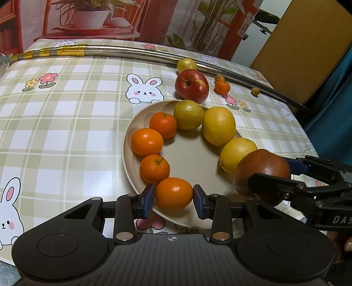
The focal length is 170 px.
How wide should I open the fingers to get around the big lemon at column 219, row 126, in inches?
Answer: about 1.9 inches
Which has more distance from the camera: the checked table at column 66, row 123 or the tiny orange at column 222, row 87?
Answer: the tiny orange
Out of the small greenish lemon at column 188, row 114 and the metal rod at column 132, row 53, which one is the farther away?
Answer: the metal rod
